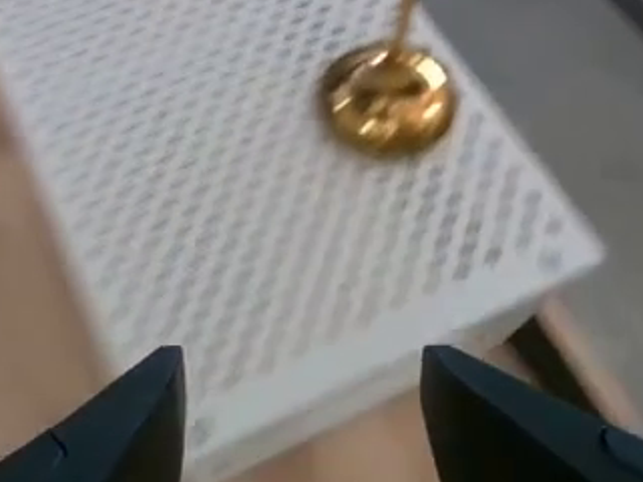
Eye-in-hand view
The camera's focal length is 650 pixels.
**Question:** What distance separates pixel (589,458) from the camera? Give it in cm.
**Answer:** 6.9

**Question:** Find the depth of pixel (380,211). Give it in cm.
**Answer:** 30.3

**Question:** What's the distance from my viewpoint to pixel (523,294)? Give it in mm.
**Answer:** 289

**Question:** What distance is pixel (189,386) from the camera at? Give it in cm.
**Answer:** 26.3

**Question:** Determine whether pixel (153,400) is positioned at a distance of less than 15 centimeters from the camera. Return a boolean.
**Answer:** True

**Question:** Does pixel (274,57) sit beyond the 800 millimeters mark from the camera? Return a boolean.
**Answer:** False

